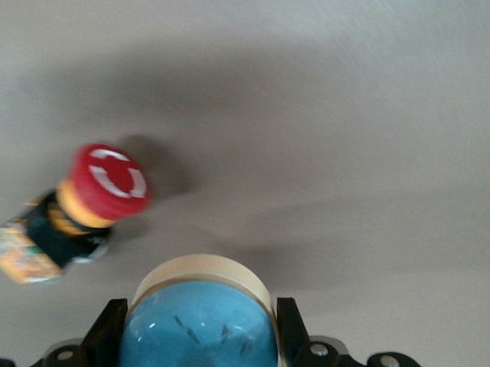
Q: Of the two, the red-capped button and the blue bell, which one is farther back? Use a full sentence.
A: Between the red-capped button and the blue bell, the one lying at greater depth is the red-capped button.
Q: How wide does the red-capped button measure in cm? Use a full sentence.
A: From the image, the width of the red-capped button is estimated at 3.9 centimeters.
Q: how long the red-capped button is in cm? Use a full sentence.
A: The longest measurement of the red-capped button is around 8.5 centimeters.
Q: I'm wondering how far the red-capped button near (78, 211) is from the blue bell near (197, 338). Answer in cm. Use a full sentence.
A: A straight line from the blue bell to the red-capped button would be 8.3 centimeters long.
